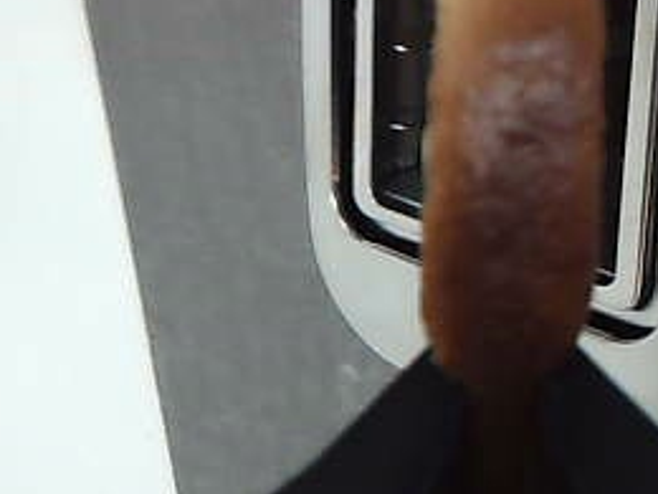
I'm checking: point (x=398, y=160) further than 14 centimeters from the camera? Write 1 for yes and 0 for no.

1

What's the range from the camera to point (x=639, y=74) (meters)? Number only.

0.264

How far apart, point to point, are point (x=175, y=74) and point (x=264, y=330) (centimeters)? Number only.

16.8

